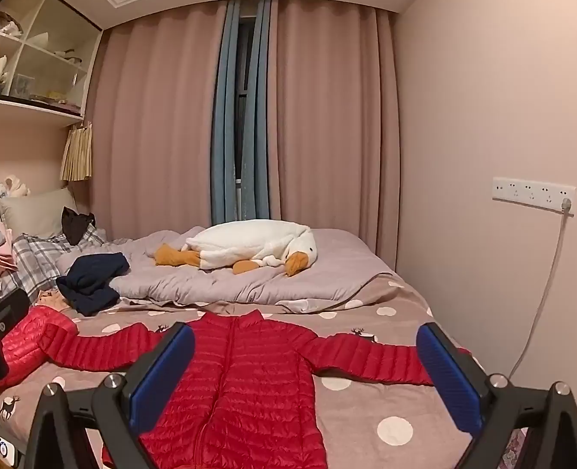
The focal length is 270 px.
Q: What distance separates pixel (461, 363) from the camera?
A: 0.073 m
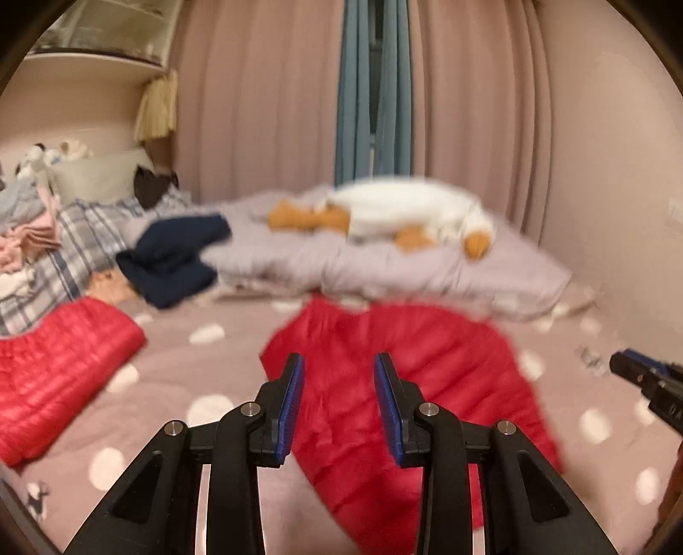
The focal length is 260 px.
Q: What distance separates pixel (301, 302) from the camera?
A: 0.523 m
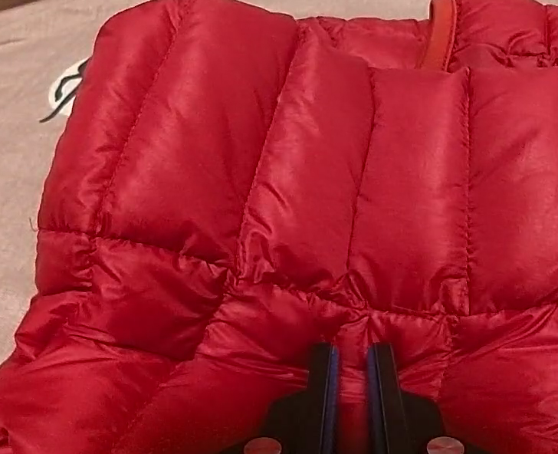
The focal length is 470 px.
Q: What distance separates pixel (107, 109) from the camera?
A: 0.114 m
